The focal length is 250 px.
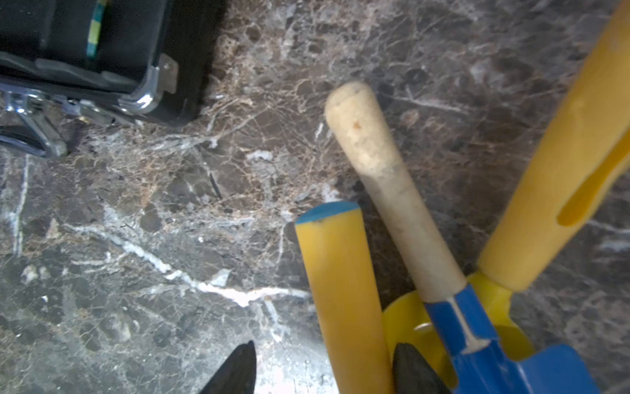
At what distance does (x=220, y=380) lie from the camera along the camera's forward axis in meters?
0.07

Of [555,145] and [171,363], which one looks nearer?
[555,145]

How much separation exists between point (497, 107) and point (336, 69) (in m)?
0.08

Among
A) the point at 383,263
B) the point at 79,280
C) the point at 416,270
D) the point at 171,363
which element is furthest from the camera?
the point at 79,280

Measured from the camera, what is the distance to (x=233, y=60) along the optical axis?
15.3 centimetres

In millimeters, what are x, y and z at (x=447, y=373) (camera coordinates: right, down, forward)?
(51, 64, 91)

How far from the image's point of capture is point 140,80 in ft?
0.41

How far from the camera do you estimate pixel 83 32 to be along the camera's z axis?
0.538 ft

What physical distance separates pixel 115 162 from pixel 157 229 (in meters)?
0.05

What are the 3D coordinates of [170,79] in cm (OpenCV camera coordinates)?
(-7.1, -5.4, 12.7)

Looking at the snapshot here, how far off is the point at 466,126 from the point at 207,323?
6.56 inches

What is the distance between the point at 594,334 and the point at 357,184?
0.370ft

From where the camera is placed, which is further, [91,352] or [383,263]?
[91,352]

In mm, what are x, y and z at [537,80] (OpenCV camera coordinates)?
(99, -48, 110)

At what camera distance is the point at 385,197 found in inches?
3.89

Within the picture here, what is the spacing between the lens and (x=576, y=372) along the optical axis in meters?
0.08

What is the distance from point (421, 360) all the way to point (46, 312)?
243 millimetres

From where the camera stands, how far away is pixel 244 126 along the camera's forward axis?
0.480 ft

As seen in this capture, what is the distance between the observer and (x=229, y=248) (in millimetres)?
141

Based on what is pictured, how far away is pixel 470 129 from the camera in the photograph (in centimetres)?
11.5

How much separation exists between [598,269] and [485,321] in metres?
0.06

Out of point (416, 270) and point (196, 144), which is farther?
point (196, 144)

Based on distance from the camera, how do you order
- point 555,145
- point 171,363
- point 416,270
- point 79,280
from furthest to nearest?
point 79,280 > point 171,363 > point 416,270 > point 555,145
